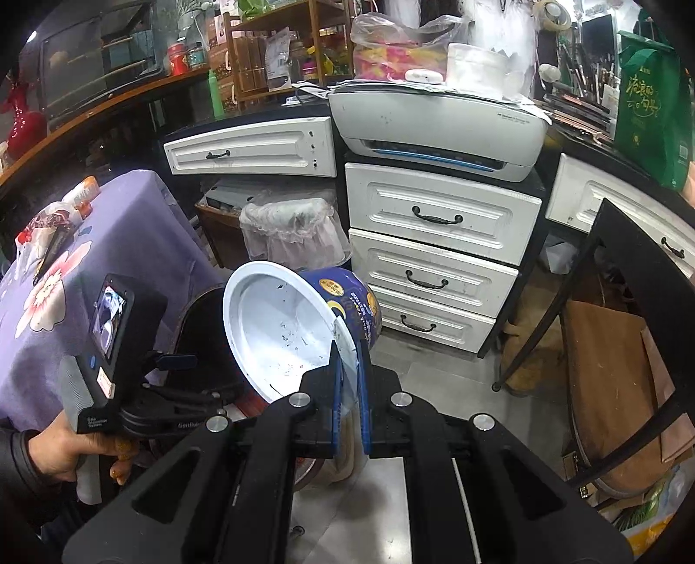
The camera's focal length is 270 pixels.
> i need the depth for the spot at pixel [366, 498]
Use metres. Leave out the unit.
0.542
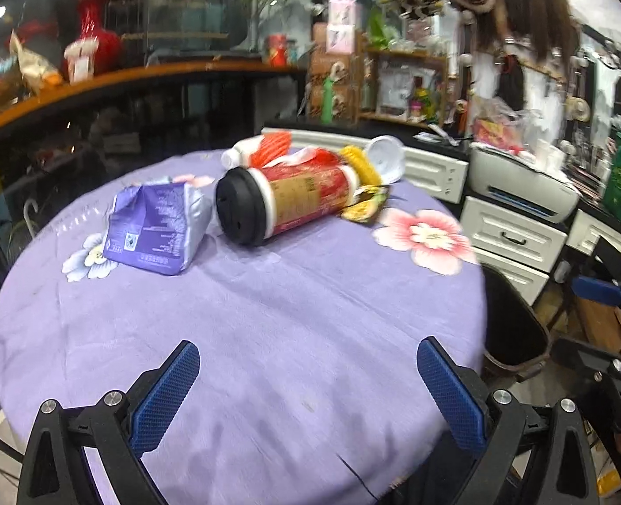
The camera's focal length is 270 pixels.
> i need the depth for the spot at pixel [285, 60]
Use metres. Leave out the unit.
1.003
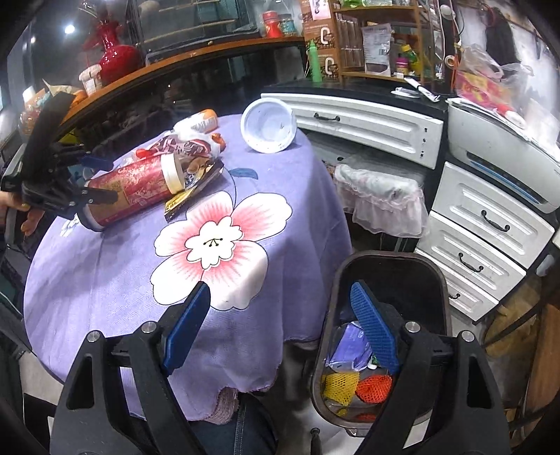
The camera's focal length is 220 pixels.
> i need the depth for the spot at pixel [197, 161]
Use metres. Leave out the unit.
0.301
